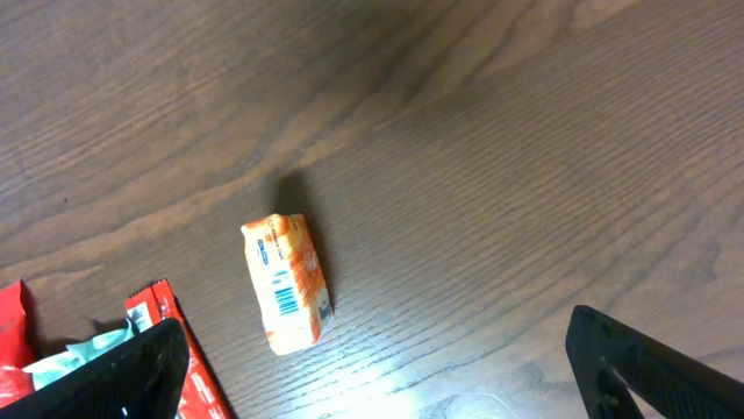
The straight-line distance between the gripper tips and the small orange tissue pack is 12 cm.
